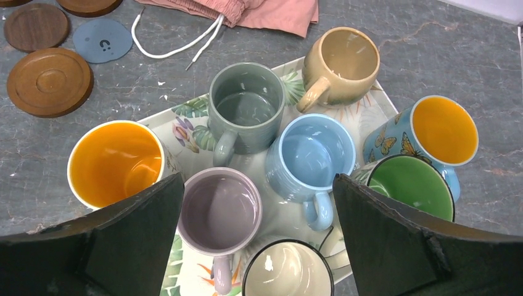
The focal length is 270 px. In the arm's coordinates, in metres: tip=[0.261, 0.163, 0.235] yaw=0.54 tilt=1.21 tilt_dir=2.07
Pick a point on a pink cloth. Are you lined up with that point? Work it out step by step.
Pink cloth: at (287, 15)
Where the gripper would land, going straight down: (243, 212)
Gap right in the picture ≈ 0.067 m
Gap up in the picture ≈ 0.313 m
Picture right, in the arm's axes = (cos(yaw), sin(yaw)) = (cos(0.54), sin(0.54)) = (0.858, 0.514)
Picture up, in the arm's axes = (-sin(yaw), cos(yaw)) = (-0.514, 0.858)
Move = gap right × picture right + gap up × picture up = 0.067 × (0.858, 0.514) + 0.313 × (-0.514, 0.858) = (-0.103, 0.303) m
Goal = tip + move = (0.261, 0.163) + (-0.103, 0.303) = (0.158, 0.466) m
Distance to move = √((-0.103)² + 0.303²) = 0.320 m
Lined up (within 0.02 m)? 0.320 ≥ 0.02, so no
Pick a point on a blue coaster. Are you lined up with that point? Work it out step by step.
Blue coaster: at (102, 38)
Where the gripper would land, going straight down: (243, 212)
Gap right in the picture ≈ -0.226 m
Gap up in the picture ≈ 0.265 m
Picture right, in the arm's axes = (cos(yaw), sin(yaw)) = (cos(0.54), sin(0.54)) = (0.858, 0.514)
Picture up, in the arm's axes = (-sin(yaw), cos(yaw)) = (-0.514, 0.858)
Move = gap right × picture right + gap up × picture up = -0.226 × (0.858, 0.514) + 0.265 × (-0.514, 0.858) = (-0.330, 0.111) m
Goal = tip + move = (0.261, 0.163) + (-0.330, 0.111) = (-0.069, 0.274) m
Distance to move = √((-0.330)² + 0.111²) = 0.348 m
Lined up (within 0.02 m)? 0.348 ≥ 0.02, so no
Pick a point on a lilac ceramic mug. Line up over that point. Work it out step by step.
Lilac ceramic mug: at (220, 216)
Where the gripper would land, going straight down: (243, 212)
Gap right in the picture ≈ -0.029 m
Gap up in the picture ≈ -0.005 m
Picture right, in the arm's axes = (cos(yaw), sin(yaw)) = (cos(0.54), sin(0.54)) = (0.858, 0.514)
Picture up, in the arm's axes = (-sin(yaw), cos(yaw)) = (-0.514, 0.858)
Move = gap right × picture right + gap up × picture up = -0.029 × (0.858, 0.514) + (-0.005) × (-0.514, 0.858) = (-0.022, -0.019) m
Goal = tip + move = (0.261, 0.163) + (-0.022, -0.019) = (0.239, 0.144) m
Distance to move = √((-0.022)² + (-0.019)²) = 0.029 m
Lined up already (within 0.02 m)? 0.029 ≥ 0.02, so no
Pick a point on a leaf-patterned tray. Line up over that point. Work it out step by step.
Leaf-patterned tray: at (179, 124)
Where the gripper would land, going straight down: (243, 212)
Gap right in the picture ≈ -0.095 m
Gap up in the picture ≈ 0.124 m
Picture right, in the arm's axes = (cos(yaw), sin(yaw)) = (cos(0.54), sin(0.54)) = (0.858, 0.514)
Picture up, in the arm's axes = (-sin(yaw), cos(yaw)) = (-0.514, 0.858)
Move = gap right × picture right + gap up × picture up = -0.095 × (0.858, 0.514) + 0.124 × (-0.514, 0.858) = (-0.145, 0.058) m
Goal = tip + move = (0.261, 0.163) + (-0.145, 0.058) = (0.116, 0.221) m
Distance to move = √((-0.145)² + 0.058²) = 0.156 m
Lined up already (within 0.02 m)? 0.156 ≥ 0.02, so no
